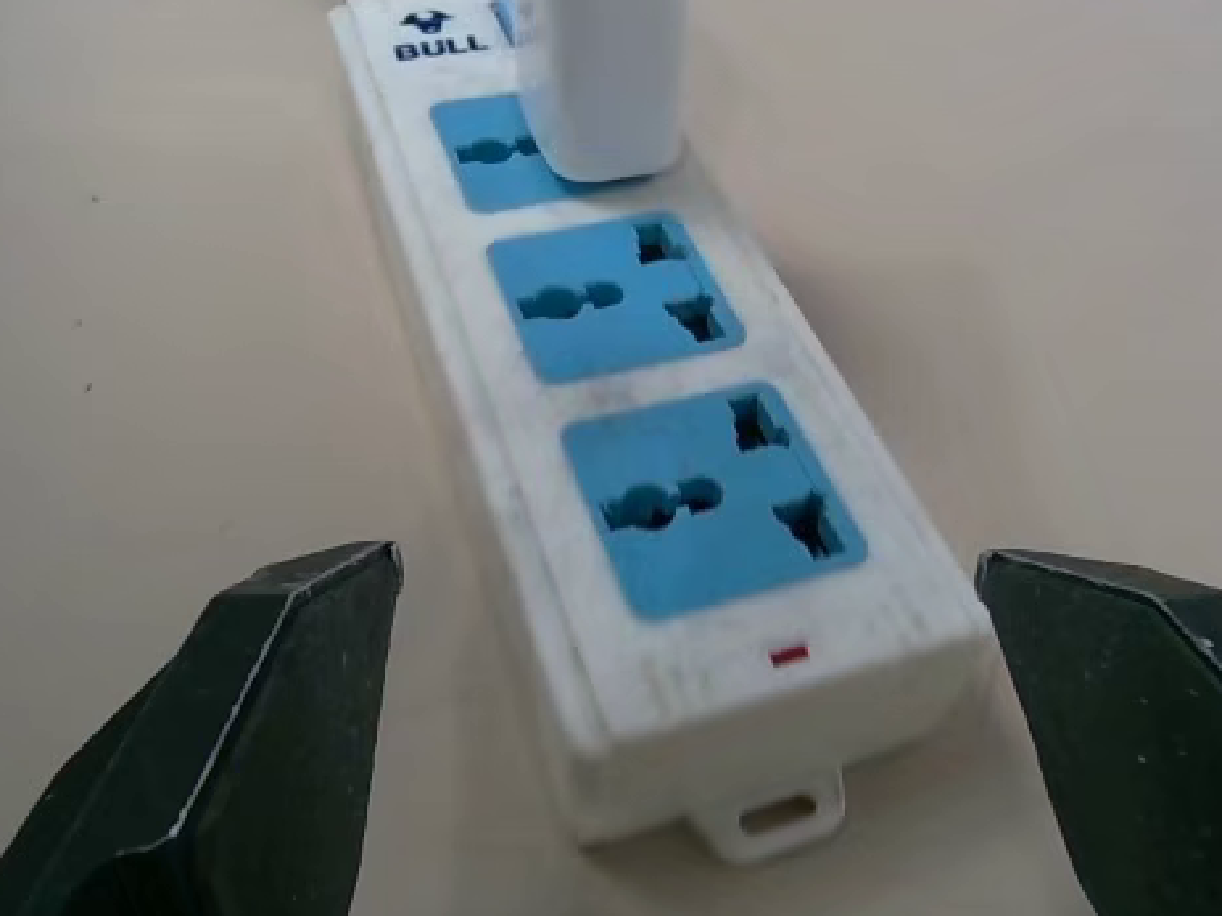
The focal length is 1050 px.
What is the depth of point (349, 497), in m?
0.183
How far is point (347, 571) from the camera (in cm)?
8.7
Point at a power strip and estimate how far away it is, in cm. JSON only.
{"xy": [740, 608], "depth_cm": 13.1}
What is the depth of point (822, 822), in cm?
14.7
